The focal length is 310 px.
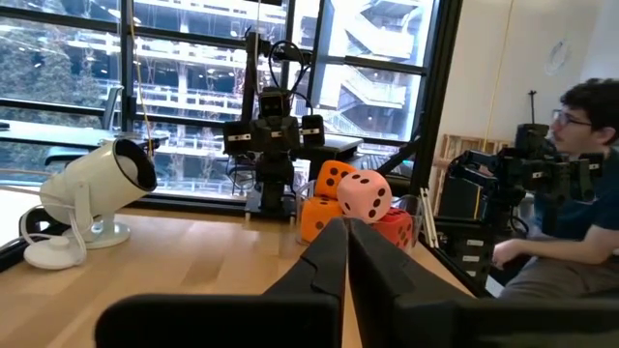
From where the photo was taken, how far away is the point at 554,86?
1.999 metres

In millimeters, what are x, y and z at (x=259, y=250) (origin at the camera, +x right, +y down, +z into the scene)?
(-81, 113, 479)

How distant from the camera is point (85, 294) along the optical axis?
34.7 centimetres

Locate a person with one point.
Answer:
(602, 208)

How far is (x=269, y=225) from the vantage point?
0.570 metres

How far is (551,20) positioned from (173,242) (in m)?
2.450

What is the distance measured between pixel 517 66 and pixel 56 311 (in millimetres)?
2389

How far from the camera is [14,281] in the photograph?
357 mm

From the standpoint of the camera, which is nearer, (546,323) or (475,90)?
(546,323)

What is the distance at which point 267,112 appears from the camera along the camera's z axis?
1.790ft

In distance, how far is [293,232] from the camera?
21.75 inches

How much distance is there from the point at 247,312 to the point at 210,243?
0.484 metres

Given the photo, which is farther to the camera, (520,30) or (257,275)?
(520,30)

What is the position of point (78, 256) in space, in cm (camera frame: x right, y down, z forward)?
(-31.5, 10.7, 41.7)

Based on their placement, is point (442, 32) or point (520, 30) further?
point (520, 30)

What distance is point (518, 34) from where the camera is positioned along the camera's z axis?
6.210ft

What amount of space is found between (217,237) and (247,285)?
0.143 m

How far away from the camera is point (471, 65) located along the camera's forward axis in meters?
1.897
